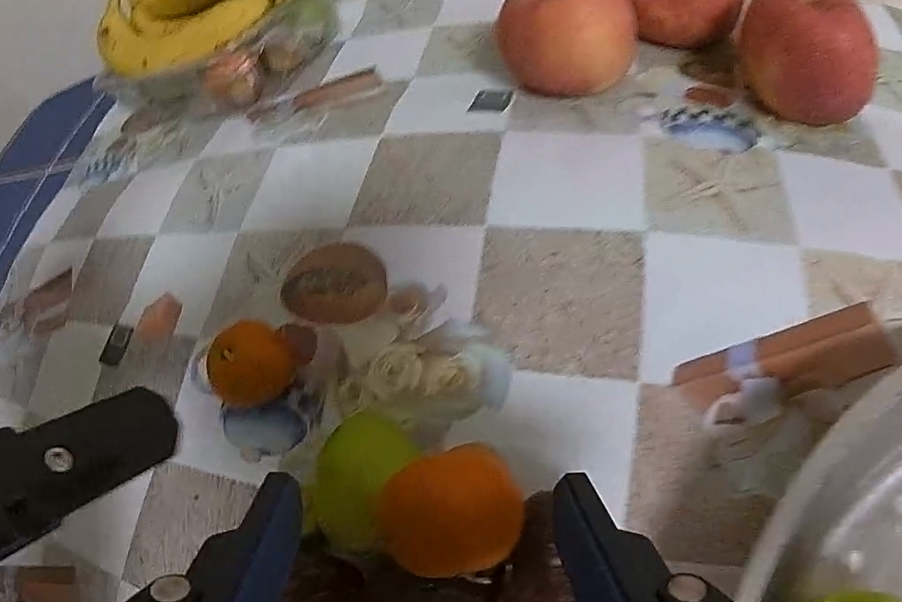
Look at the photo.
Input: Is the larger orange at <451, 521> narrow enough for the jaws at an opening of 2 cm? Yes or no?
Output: no
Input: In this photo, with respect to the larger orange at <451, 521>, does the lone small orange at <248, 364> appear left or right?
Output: left
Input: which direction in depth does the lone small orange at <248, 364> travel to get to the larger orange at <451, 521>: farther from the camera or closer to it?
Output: closer
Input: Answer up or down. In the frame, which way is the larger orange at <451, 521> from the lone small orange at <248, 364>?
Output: down
